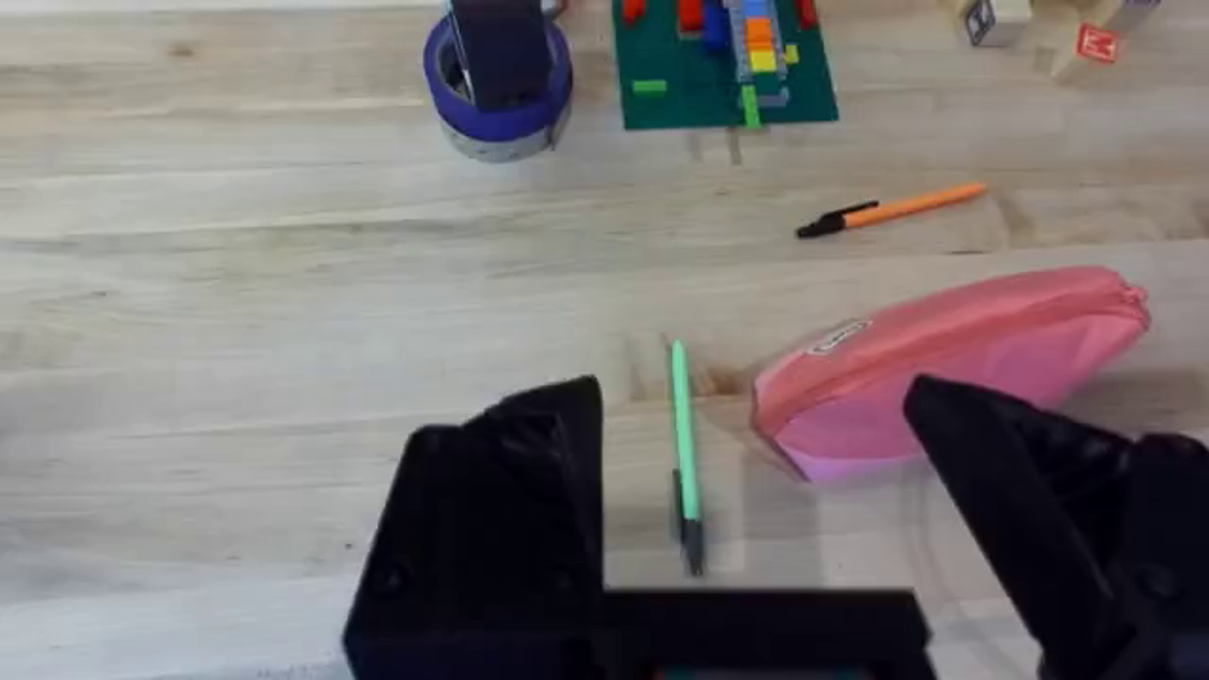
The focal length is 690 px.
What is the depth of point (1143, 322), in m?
0.399
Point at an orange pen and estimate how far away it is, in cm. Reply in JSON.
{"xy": [866, 214], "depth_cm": 48.3}
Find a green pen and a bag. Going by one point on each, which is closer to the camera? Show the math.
Green pen: pixel (686, 497), depth ≈ 42.3 cm
Bag: pixel (1017, 333), depth ≈ 38.3 cm
Comparison: 38.3 < 42.3
Closer to the camera: bag
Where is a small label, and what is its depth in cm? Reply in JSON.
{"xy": [851, 329], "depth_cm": 42.1}
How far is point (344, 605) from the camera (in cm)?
40.3
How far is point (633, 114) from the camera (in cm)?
50.5
